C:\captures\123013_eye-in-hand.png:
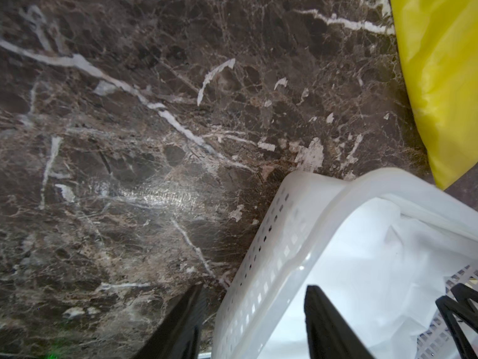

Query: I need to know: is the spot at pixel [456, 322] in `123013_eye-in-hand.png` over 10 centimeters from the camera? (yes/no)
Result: yes
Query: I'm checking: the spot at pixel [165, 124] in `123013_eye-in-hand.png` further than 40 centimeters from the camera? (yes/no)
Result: no
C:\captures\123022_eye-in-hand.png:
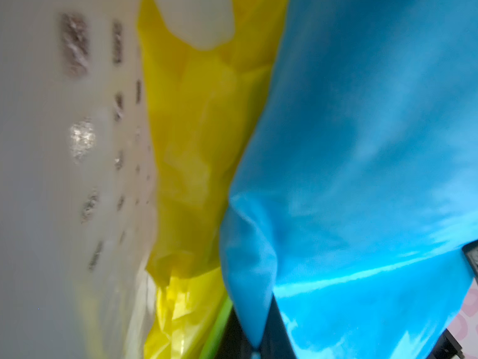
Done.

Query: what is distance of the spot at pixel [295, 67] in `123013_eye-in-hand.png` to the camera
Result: The spot at pixel [295, 67] in `123013_eye-in-hand.png` sits about 17.1 centimeters away.
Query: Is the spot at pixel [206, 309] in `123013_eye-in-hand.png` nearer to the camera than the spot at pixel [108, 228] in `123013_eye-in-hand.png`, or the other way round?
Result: The spot at pixel [206, 309] in `123013_eye-in-hand.png` is nearer.
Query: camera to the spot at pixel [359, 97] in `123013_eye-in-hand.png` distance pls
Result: About 19.7 centimeters.
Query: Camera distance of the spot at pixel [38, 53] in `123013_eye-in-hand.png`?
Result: I'd say 13.3 centimeters.
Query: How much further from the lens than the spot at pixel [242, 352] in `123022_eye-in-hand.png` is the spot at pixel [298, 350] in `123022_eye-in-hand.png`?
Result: Depth difference is 6.5 centimeters.
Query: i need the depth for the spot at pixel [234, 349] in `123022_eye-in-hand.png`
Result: 6.1 centimeters or so.
